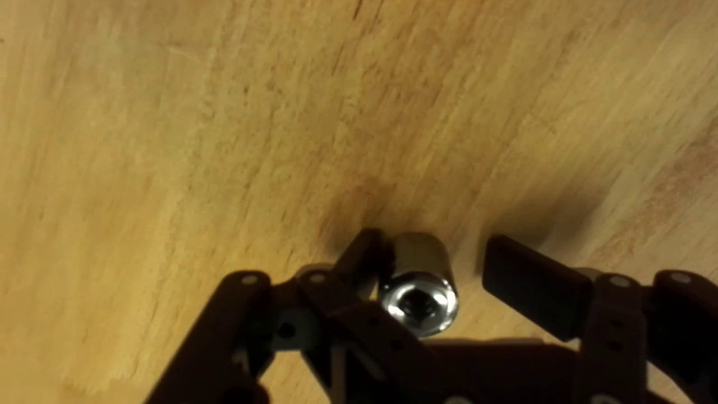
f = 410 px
- Tell which is farther away: the spot at pixel 19,262 or the spot at pixel 124,72.
- the spot at pixel 19,262
- The metal socket at pixel 420,280 — depth?
- 5.1 inches
- What's the range from the camera to the spot at pixel 515,249?
- 5.5 inches
- What's the distance from my viewpoint to the spot at pixel 83,110?
- 5.8 inches
- how far between the spot at pixel 515,249 and the metal socket at pixel 420,280
- 1.5 inches
- What's the depth to the spot at pixel 144,83?
- 5.6 inches
